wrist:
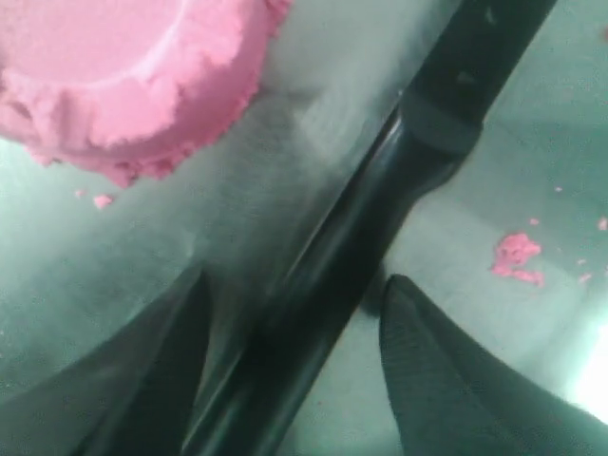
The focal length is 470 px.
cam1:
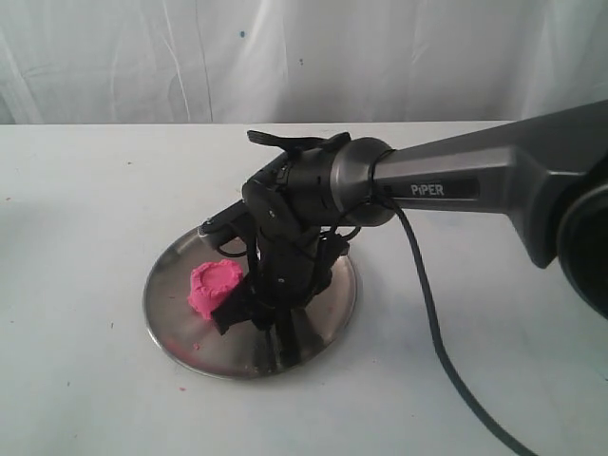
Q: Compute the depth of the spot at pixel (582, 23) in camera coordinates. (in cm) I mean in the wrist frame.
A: 13.0
